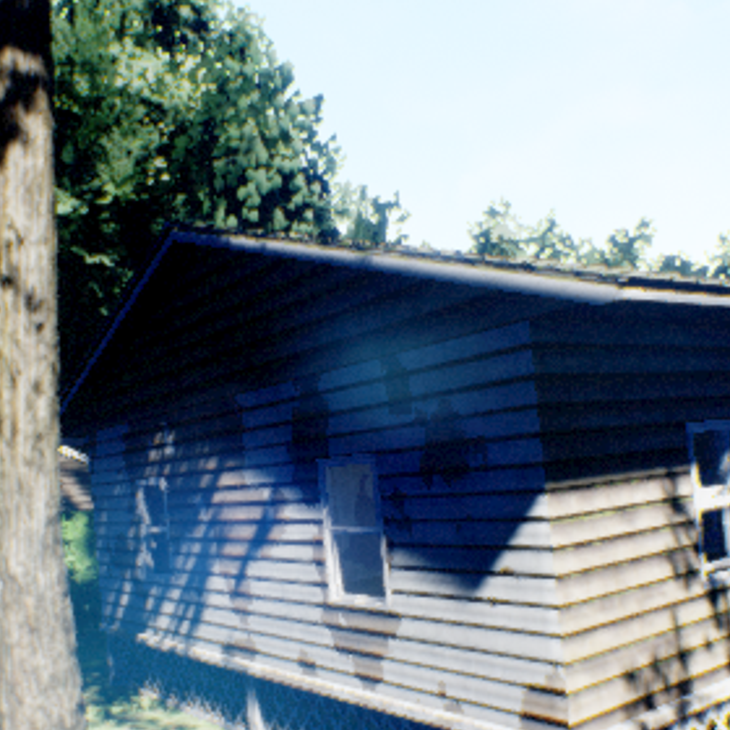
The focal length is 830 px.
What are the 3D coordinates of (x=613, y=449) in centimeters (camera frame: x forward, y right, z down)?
(736, 215, 78)

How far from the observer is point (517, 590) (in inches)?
273

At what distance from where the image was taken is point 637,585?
7292 mm

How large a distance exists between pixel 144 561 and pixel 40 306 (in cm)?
691

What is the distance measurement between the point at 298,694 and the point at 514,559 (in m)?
4.12

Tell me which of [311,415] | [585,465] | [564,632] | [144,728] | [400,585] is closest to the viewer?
[564,632]

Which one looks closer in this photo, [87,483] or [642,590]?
[642,590]

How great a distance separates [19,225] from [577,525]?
5.29m

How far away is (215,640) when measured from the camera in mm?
11057

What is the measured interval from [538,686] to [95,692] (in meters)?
9.66

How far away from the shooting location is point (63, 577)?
6777mm

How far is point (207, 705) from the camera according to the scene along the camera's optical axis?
11.4m

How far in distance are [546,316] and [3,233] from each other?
455 cm

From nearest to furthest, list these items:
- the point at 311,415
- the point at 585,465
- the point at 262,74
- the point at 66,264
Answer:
the point at 585,465
the point at 311,415
the point at 66,264
the point at 262,74

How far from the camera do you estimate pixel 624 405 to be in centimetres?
754

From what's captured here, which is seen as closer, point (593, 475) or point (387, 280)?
point (593, 475)

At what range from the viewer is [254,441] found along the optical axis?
10220 mm

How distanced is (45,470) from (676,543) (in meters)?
5.67

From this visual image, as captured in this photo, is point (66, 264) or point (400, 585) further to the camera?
point (66, 264)

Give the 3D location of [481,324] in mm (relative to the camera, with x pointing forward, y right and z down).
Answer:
(7304, 981, -306)

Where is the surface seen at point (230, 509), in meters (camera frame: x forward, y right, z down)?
(10.69, -1.77, 1.93)

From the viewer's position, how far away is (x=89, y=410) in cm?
1458

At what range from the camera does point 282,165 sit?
27.4m
